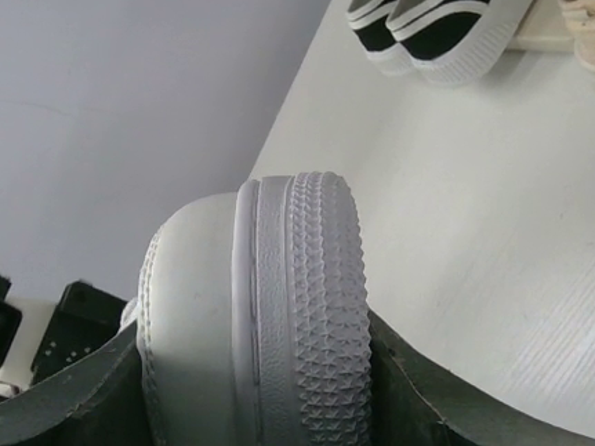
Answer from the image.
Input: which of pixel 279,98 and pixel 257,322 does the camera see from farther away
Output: pixel 279,98
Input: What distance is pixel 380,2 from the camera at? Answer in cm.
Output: 49.7
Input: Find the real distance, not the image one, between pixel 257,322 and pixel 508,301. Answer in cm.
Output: 36.0
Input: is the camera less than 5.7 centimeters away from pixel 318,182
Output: nope
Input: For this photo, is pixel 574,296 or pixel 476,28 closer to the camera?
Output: pixel 574,296
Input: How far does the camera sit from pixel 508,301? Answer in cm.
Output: 42.0
